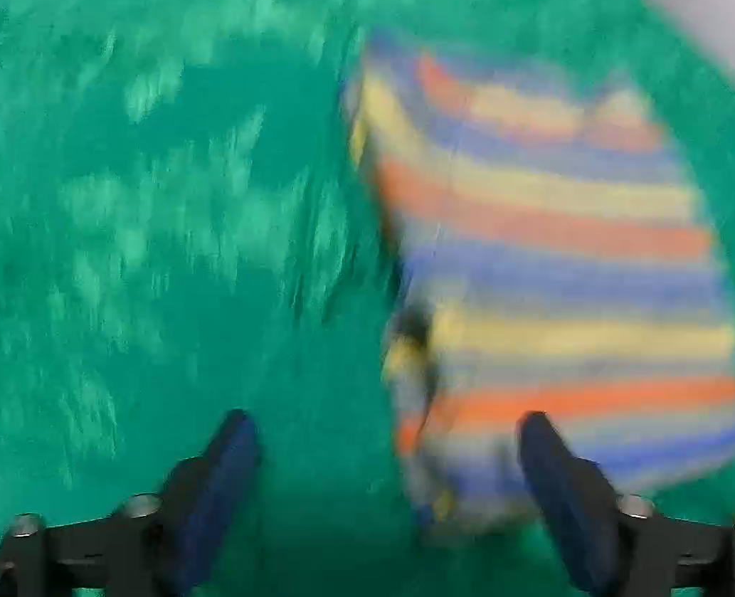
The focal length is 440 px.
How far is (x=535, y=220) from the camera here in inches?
7.80

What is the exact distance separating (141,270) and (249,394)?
67mm

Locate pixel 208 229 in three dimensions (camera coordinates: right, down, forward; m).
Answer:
(-0.065, -0.028, 0.169)

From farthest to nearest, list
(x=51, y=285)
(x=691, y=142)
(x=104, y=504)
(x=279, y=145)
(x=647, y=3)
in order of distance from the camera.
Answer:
(x=647, y=3), (x=691, y=142), (x=279, y=145), (x=51, y=285), (x=104, y=504)

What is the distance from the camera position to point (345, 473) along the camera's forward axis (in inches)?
5.17

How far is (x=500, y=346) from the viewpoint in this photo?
0.525 feet

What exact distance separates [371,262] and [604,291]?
11.1cm

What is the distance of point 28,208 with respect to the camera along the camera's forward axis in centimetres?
15.9

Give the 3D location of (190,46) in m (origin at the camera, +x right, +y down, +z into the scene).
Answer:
(-0.118, -0.166, 0.238)

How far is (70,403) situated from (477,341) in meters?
0.150

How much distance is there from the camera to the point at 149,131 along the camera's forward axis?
0.193 metres

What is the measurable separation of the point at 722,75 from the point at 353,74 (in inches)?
25.39

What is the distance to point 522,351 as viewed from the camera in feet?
0.526

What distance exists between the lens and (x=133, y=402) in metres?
0.130

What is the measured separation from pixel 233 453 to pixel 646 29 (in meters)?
0.723

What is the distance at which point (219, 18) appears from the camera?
0.860ft

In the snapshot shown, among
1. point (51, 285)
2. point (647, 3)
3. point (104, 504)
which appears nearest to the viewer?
point (104, 504)

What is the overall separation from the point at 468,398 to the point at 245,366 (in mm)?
77

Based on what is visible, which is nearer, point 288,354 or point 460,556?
point 460,556

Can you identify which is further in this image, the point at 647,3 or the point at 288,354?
the point at 647,3

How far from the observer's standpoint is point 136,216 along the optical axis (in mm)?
166

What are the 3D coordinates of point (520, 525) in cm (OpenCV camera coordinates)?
(5.2, 7.8, 12.9)

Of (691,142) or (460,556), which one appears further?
(691,142)
